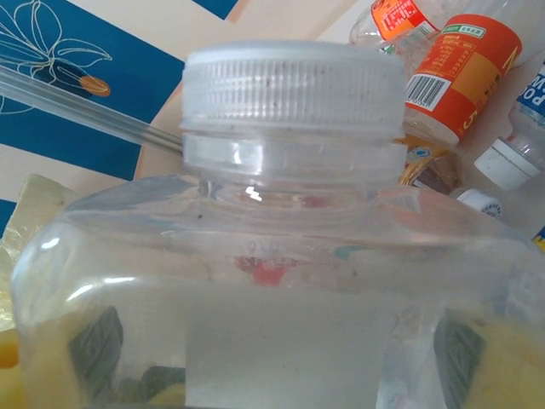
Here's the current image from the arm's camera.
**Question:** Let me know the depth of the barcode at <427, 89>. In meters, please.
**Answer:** It's roughly 0.244 m from the lens.

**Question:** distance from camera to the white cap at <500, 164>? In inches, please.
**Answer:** Roughly 8.1 in from the viewpoint.

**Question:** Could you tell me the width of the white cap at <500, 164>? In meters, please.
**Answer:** It measures about 0.029 m.

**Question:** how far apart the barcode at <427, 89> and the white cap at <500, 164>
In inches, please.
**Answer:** Roughly 3.0 in.

